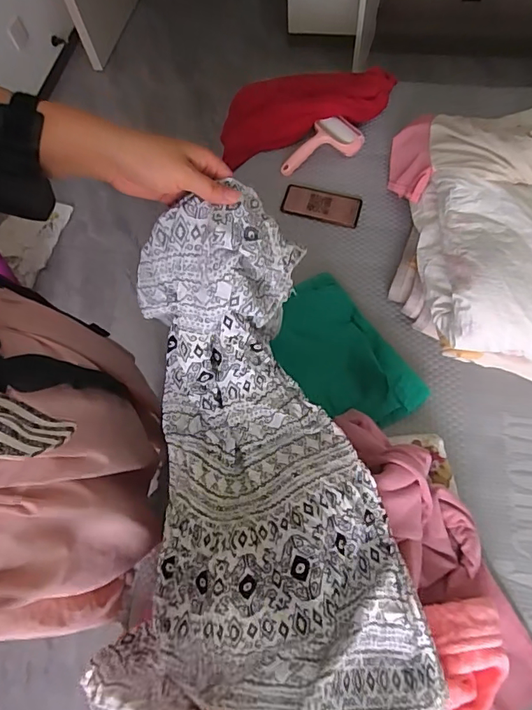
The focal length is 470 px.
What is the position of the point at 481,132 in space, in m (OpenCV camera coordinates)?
(0.350, -0.372, 0.729)

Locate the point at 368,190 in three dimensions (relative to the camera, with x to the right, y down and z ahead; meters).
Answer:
(0.207, -0.347, 0.926)

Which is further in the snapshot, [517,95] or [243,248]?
[517,95]

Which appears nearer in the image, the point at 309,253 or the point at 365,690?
the point at 365,690

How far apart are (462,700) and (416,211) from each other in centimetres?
67.6

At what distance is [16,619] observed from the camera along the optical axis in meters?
0.470

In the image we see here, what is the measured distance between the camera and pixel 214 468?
568 mm

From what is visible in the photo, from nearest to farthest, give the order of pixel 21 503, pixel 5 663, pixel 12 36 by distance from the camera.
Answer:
pixel 21 503, pixel 5 663, pixel 12 36

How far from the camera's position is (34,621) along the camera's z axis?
49.6 cm

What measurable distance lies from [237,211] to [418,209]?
0.510 m

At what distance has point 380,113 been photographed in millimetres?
960

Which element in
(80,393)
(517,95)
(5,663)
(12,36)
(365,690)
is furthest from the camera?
(12,36)

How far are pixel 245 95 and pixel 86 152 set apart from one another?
0.699 metres

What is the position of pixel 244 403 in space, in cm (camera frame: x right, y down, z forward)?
(-2.6, 4.5, 54.5)

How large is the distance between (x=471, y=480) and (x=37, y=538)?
1.993 feet

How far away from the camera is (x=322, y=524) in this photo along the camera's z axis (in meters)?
0.514

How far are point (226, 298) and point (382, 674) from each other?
15.98 inches

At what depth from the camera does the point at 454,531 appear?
68.9cm

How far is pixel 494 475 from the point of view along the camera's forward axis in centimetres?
76.3

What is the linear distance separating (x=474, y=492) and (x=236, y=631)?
452 millimetres

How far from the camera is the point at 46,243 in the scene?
149.0 centimetres

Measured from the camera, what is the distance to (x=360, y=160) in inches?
37.71

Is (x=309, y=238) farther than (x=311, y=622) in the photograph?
Yes
